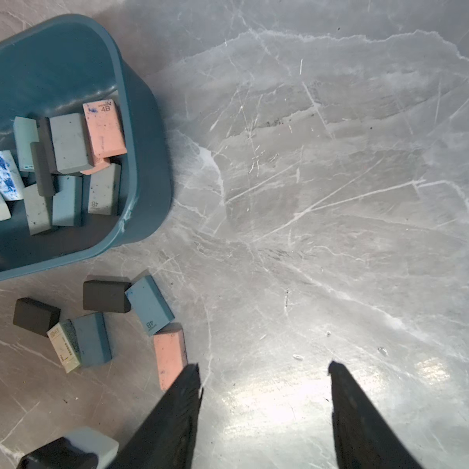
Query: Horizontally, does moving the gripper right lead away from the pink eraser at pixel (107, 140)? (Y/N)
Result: Y
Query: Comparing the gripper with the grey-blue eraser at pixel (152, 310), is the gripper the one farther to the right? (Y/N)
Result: Y
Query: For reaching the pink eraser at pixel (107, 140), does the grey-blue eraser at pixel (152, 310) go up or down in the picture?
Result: Up
